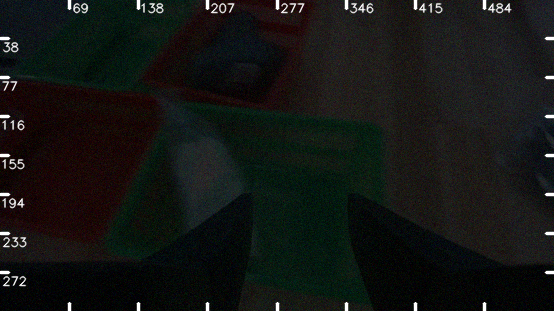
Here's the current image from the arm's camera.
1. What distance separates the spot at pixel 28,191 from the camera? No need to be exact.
23 cm
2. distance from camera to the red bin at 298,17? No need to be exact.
29 cm
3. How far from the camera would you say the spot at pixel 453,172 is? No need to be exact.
23 cm
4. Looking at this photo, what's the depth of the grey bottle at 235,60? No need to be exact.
22 cm
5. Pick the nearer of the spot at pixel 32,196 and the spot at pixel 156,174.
the spot at pixel 156,174
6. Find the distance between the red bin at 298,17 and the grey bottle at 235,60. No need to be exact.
11 cm
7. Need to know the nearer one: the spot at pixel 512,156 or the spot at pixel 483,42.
the spot at pixel 512,156
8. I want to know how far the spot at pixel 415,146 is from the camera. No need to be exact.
25 cm
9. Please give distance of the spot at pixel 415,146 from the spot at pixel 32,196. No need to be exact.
33 cm
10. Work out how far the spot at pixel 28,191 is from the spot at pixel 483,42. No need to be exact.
49 cm
